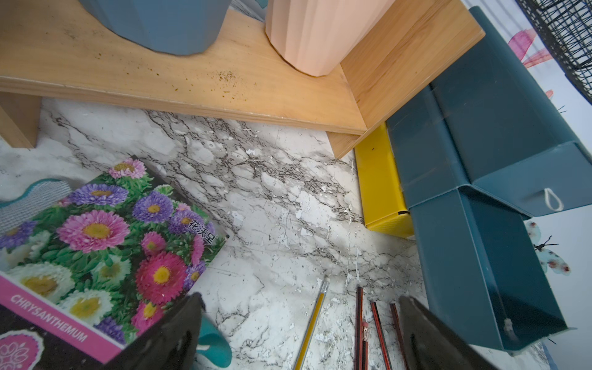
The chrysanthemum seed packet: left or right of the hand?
Left, that's it.
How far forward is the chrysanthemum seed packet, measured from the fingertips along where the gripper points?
About 1.9 inches, forward only.
